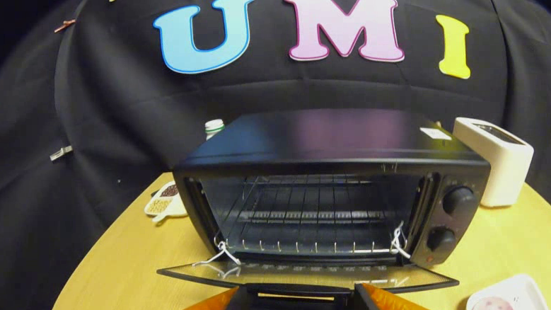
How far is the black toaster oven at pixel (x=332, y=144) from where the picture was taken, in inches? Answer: 8.7 in.
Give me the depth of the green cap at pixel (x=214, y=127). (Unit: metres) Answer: 0.436 m.
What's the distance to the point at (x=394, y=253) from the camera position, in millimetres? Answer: 240 mm.
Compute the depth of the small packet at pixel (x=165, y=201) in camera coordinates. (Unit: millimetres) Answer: 526 mm.
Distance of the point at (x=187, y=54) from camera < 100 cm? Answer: Yes.
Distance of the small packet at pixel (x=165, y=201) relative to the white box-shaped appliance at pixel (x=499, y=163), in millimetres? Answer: 754 mm.
